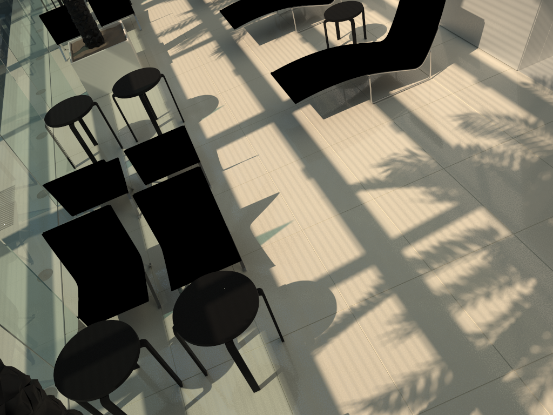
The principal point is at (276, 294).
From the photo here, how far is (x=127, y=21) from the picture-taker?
992cm

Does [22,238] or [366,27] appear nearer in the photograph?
[22,238]

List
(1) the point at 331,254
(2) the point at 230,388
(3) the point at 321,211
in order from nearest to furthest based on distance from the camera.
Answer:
(2) the point at 230,388 → (1) the point at 331,254 → (3) the point at 321,211

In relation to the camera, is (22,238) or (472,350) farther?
(22,238)

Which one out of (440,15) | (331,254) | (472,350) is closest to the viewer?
(472,350)

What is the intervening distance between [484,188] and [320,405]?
2752 millimetres

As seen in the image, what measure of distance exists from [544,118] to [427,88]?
1470 millimetres

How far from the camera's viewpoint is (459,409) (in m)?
3.43

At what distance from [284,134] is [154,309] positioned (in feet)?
9.53

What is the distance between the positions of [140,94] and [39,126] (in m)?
1.31

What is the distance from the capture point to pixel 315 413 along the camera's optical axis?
368cm

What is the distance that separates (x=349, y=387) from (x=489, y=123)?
3538 millimetres

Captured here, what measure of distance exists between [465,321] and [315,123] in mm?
3426

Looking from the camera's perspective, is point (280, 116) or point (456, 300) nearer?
point (456, 300)

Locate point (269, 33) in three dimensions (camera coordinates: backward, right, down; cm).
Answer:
(-795, -12, -441)

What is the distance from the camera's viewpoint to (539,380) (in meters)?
3.42

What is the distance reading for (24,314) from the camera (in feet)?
12.3

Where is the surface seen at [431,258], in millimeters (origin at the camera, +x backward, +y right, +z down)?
(-4310, 1421, -335)

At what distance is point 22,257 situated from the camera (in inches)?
183

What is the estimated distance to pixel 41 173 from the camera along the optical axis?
590 centimetres

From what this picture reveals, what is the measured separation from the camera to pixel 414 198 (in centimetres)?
482

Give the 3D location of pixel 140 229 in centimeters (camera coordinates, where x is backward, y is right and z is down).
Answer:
(-558, -162, -78)

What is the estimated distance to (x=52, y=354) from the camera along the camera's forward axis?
13.7ft
